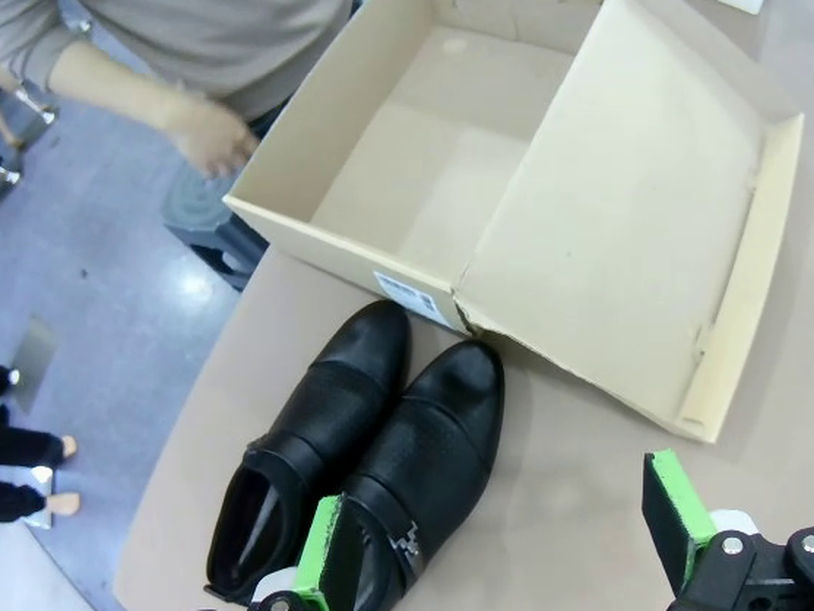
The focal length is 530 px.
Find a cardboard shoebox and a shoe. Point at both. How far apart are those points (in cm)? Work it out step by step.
Cardboard shoebox: pixel (554, 170), depth ≈ 34.7 cm
Shoe: pixel (418, 481), depth ≈ 37.0 cm
Offset across the image ≈ 23.8 cm
Depth offset = 37.0 − 34.7 = 2.3 cm
Distance = √(offset across the image² + depth offset²) = √(23.8² + 2.3²) = 23.9 cm
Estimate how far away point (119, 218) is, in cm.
190.1
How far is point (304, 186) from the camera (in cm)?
48.7
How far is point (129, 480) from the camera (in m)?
1.593
